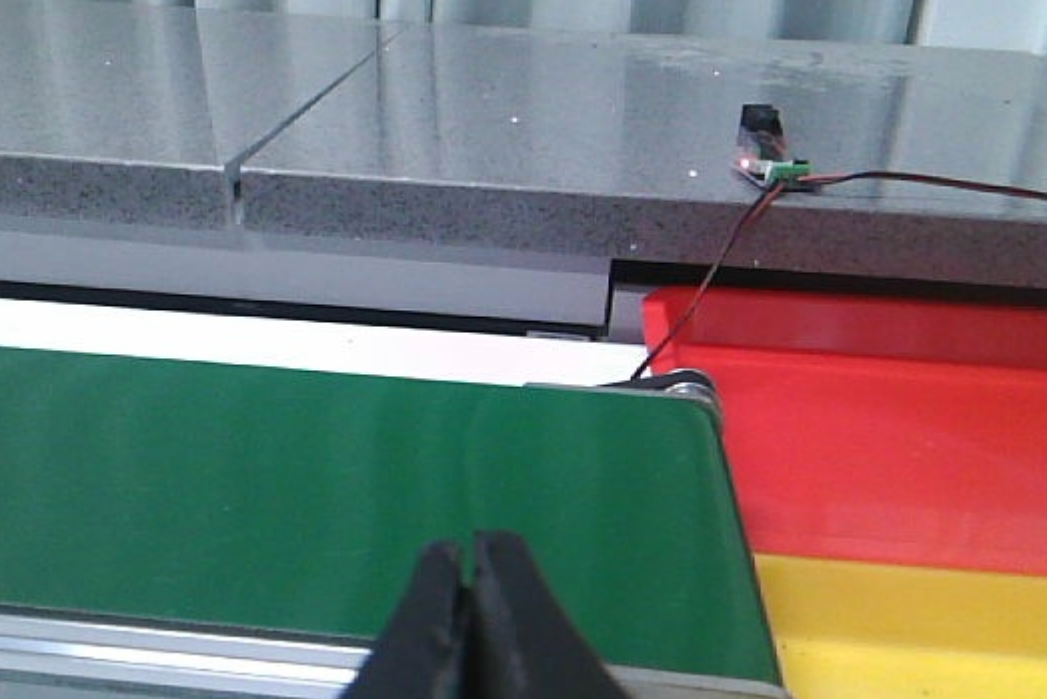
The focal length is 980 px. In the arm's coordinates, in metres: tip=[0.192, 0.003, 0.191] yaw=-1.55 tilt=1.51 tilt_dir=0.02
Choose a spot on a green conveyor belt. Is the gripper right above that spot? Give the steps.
Green conveyor belt: at (17, 477)
Where the gripper would land: below the picture
Error right in the picture ≈ -0.151 m
Error up in the picture ≈ 0.188 m
Picture right, in the arm's axes = (cos(yaw), sin(yaw)) = (cos(-1.55), sin(-1.55)) = (0.021, -1.000)
Picture up, in the arm's axes = (-sin(yaw), cos(yaw)) = (1.000, 0.021)
Move = error right × picture right + error up × picture up = -0.151 × (0.021, -1.000) + 0.188 × (1.000, 0.021) = (0.185, 0.155) m
Goal = tip + move = (0.192, 0.003) + (0.185, 0.155) = (0.377, 0.158) m
Length of the move = √(0.185² + 0.155²) = 0.241 m
Lined up (within 0.02 m)? 0.241 ≥ 0.02, so no
